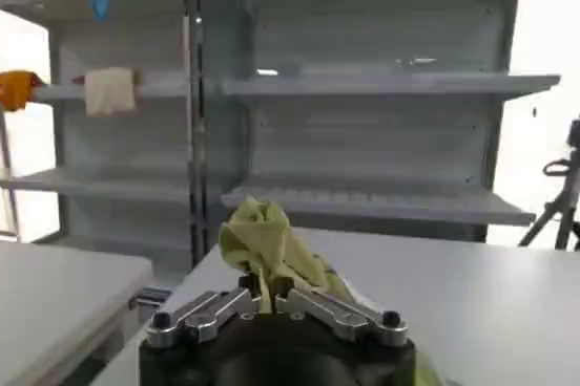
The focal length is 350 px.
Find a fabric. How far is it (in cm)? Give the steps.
Location: (109, 82)
Opposite edges: (108, 68), (111, 113)
Apparent span = √((111 − 108)² + (113 − 68)²) = 45 px
Real span ≈ 15.0 cm
Distance from the camera = focal length × real span ÷ apparent span = 350 × 15.0 ÷ 45 = 116.7 cm
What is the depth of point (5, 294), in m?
0.426
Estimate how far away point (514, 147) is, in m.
1.239
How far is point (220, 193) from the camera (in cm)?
117.7
